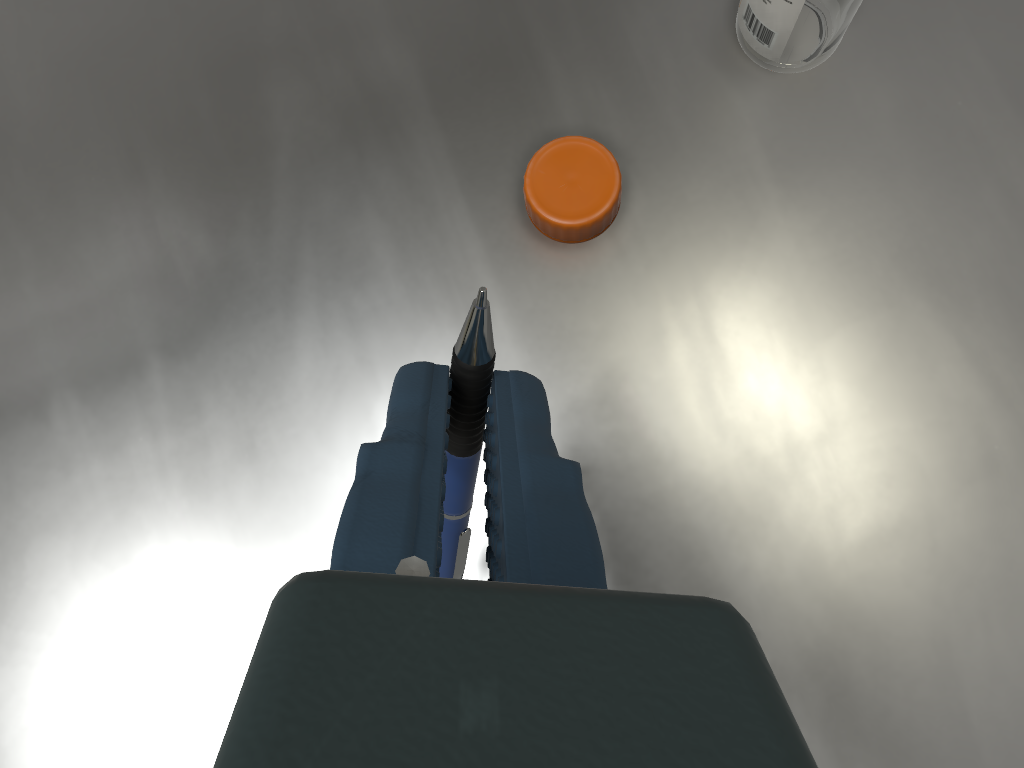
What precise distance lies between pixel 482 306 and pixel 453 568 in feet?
0.38

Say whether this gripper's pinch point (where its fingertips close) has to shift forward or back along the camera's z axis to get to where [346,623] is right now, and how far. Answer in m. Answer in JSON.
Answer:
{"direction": "back", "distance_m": 0.124}

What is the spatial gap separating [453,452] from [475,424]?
1.2 centimetres

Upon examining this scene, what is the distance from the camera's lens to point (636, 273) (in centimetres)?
30.6

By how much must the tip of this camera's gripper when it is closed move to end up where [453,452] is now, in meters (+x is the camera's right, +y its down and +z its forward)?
(-0.004, 0.012, 0.012)

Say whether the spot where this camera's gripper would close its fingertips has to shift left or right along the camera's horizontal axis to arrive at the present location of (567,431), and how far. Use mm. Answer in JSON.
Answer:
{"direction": "right", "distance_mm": 31}

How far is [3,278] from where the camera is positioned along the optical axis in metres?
0.33

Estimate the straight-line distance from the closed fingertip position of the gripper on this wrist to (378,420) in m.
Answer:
0.14

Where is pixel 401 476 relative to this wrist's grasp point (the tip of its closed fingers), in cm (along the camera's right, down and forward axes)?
(-0.8, 1.1, -4.9)

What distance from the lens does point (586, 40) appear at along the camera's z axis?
32.4 centimetres

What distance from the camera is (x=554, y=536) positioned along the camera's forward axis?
11.0 cm

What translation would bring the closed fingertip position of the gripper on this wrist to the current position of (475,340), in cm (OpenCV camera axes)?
(0.3, -1.2, -1.9)

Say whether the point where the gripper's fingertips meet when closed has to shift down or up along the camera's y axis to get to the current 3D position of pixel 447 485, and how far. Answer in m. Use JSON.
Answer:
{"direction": "down", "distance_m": 0.022}

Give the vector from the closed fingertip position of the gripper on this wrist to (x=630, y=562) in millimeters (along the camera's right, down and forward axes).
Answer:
(54, 63, 120)

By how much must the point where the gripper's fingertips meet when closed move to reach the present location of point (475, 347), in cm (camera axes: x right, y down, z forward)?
(0.3, -1.1, -1.7)

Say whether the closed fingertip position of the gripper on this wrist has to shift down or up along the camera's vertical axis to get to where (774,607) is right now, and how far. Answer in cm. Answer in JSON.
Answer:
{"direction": "down", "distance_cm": 7.8}

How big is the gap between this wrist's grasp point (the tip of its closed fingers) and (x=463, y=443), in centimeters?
1.3

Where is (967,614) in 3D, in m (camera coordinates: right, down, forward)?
(0.164, 0.083, 0.275)

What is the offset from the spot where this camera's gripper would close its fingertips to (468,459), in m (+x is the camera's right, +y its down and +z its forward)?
(-0.001, 0.014, 0.014)
